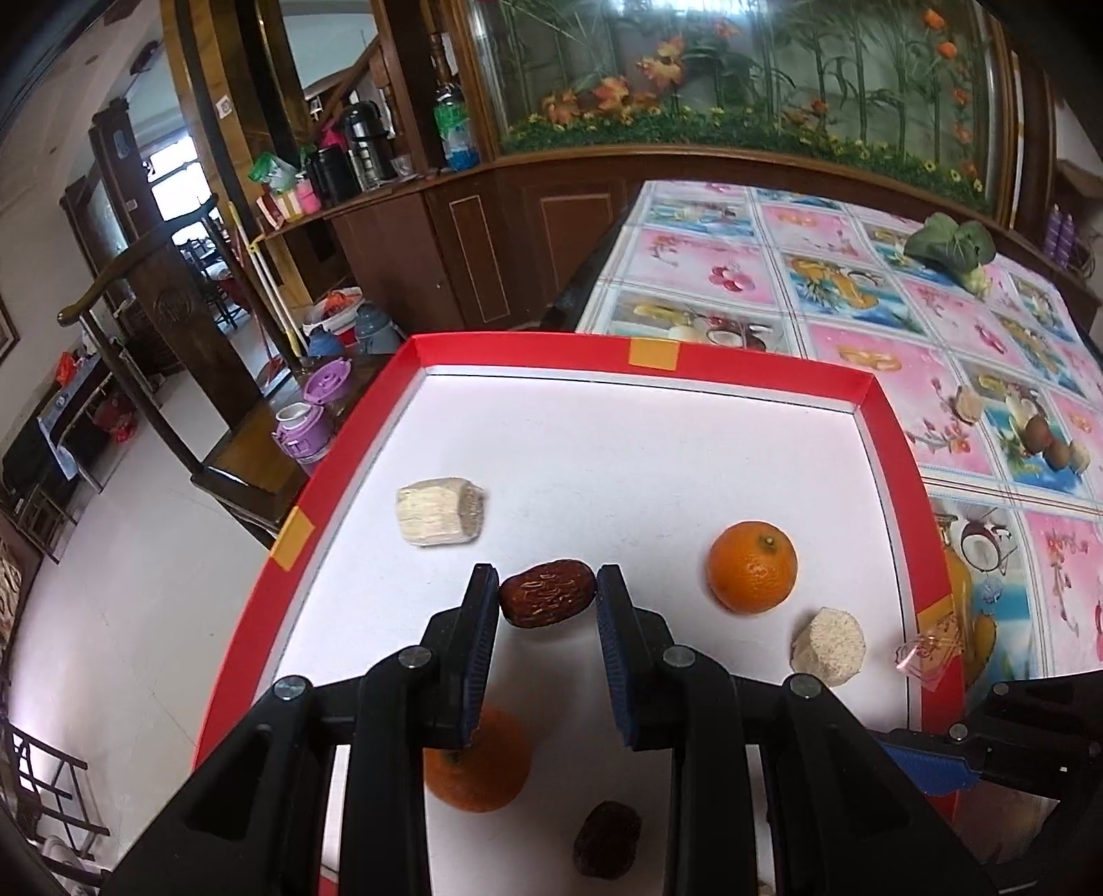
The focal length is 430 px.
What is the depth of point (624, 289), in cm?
29.5
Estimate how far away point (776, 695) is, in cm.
6.8
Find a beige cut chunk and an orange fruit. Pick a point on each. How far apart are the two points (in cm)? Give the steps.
Beige cut chunk: pixel (438, 511), depth ≈ 15.3 cm
Orange fruit: pixel (752, 558), depth ≈ 12.2 cm
Gap across the image ≈ 10.6 cm
Depth gap = 15.3 - 12.2 = 3.1 cm
Total distance = √(gap across the image² + depth gap²) = √(10.6² + 3.1²) = 11.0 cm
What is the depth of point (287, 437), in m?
0.39
